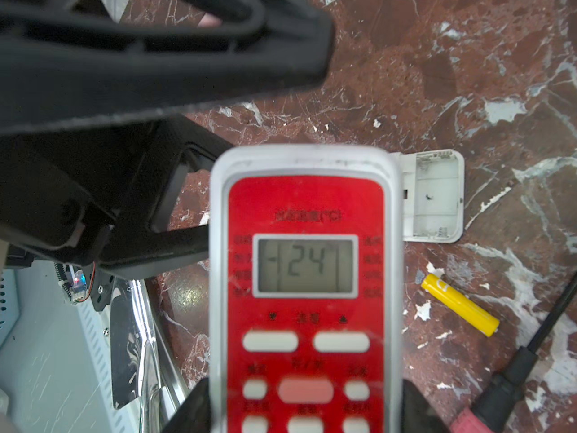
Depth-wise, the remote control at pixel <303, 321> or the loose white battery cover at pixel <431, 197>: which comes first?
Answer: remote control
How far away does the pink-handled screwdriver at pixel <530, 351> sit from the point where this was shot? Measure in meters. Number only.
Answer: 0.149
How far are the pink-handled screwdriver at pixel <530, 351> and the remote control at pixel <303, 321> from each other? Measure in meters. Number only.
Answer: 0.143
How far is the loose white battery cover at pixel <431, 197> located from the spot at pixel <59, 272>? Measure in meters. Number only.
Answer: 0.547
